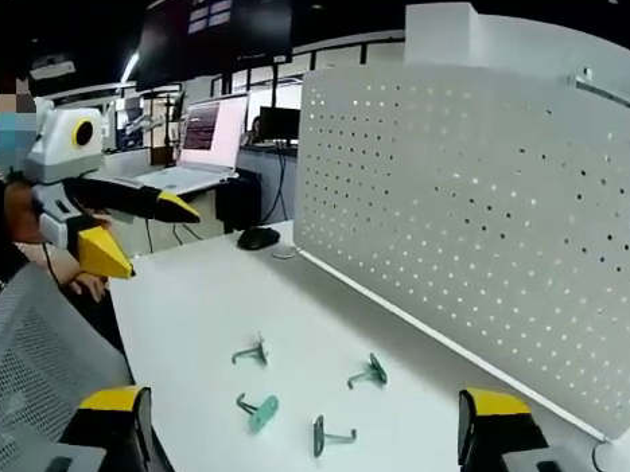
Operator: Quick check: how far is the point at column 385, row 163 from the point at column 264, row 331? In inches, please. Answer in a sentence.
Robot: Between the point at column 385, row 163 and the point at column 264, row 331, the distance is 11.5 in.
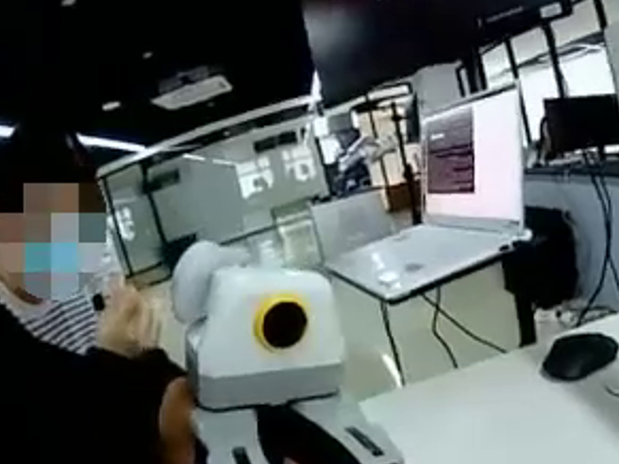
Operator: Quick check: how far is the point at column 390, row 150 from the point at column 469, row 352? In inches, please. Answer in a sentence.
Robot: Between the point at column 390, row 150 and the point at column 469, row 352, the distance is 114.6 in.
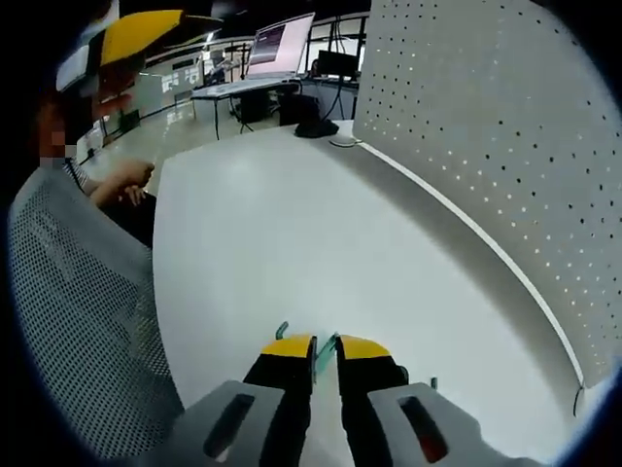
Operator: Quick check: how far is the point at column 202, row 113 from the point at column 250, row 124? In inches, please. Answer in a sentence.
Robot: Between the point at column 202, row 113 and the point at column 250, row 124, the distance is 43.7 in.
